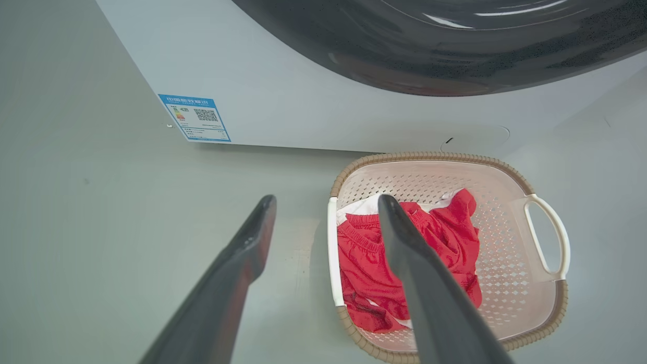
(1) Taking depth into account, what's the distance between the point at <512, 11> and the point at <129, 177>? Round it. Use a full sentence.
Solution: Between the point at <512, 11> and the point at <129, 177>, the distance is 0.54 m.
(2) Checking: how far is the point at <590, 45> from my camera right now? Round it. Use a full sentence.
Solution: From the lens, the point at <590, 45> is about 0.22 m away.
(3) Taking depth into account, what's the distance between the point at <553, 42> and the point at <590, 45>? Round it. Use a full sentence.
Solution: The 3D distance between the point at <553, 42> and the point at <590, 45> comes to 0.04 m.
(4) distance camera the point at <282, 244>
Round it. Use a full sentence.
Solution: From where the picture was taken, the point at <282, 244> is about 0.41 m away.
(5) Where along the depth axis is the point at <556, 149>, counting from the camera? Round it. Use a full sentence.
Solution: The depth of the point at <556, 149> is 0.63 m.
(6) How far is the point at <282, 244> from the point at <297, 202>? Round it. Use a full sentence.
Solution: The 3D distance between the point at <282, 244> and the point at <297, 202> comes to 0.08 m.
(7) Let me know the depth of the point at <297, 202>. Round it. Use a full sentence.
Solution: The point at <297, 202> lies at roughly 0.45 m from the camera.
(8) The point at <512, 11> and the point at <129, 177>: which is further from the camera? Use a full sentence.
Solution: As for the point at <512, 11> and the point at <129, 177>, the farther away is the point at <129, 177>.
